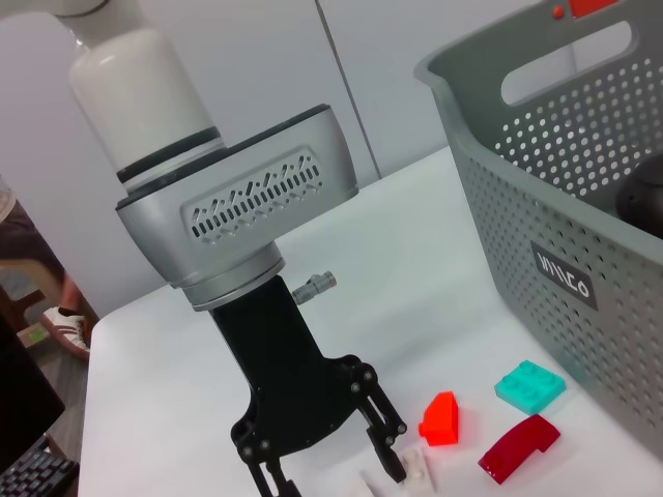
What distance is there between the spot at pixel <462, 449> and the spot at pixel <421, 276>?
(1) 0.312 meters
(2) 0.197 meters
(2)
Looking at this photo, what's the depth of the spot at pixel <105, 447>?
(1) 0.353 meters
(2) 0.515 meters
(2)
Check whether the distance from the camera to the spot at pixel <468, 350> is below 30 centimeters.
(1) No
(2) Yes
(1)
